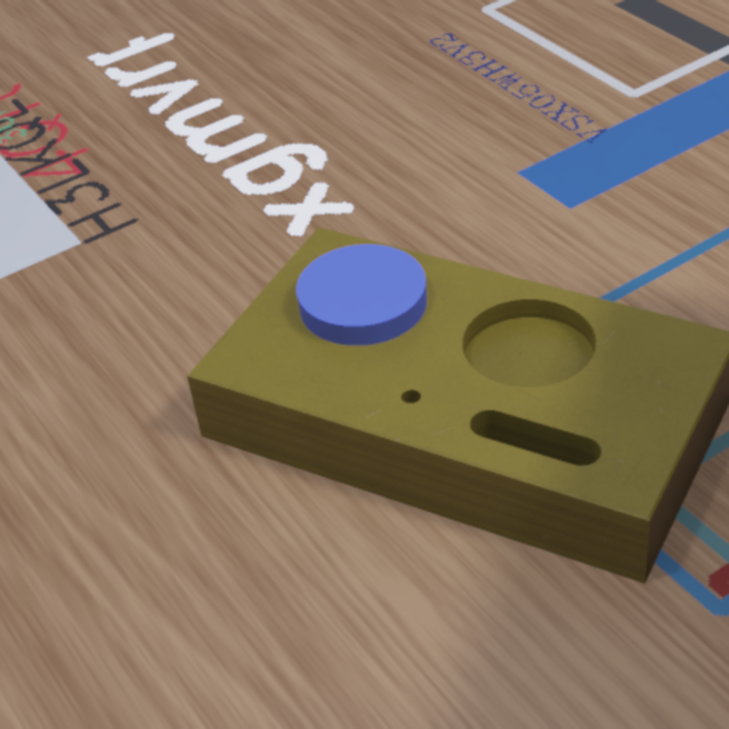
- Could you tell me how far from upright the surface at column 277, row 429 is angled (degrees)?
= 0
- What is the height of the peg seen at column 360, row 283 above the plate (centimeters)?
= 0.6
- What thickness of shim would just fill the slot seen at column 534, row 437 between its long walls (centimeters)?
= 0.9
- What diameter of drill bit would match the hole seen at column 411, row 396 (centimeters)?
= 0.4
